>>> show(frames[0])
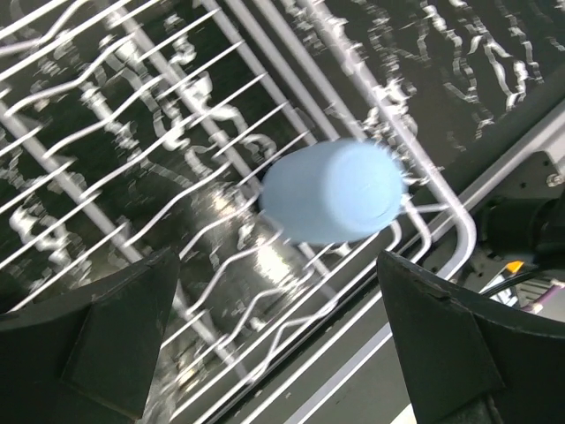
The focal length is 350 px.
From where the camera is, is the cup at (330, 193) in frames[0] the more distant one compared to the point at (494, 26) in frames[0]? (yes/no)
no

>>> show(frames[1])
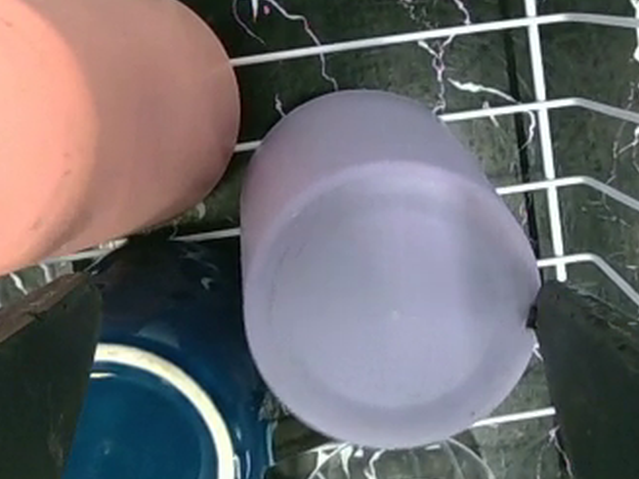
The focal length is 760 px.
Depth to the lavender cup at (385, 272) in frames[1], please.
0.150m

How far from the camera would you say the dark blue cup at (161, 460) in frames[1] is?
0.207m

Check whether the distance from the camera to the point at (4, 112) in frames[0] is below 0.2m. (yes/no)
no

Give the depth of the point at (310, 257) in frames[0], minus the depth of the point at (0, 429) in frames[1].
0.208m

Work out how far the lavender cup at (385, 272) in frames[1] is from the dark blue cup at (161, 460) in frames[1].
0.096m

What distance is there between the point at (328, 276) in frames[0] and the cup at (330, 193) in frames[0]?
0.152m

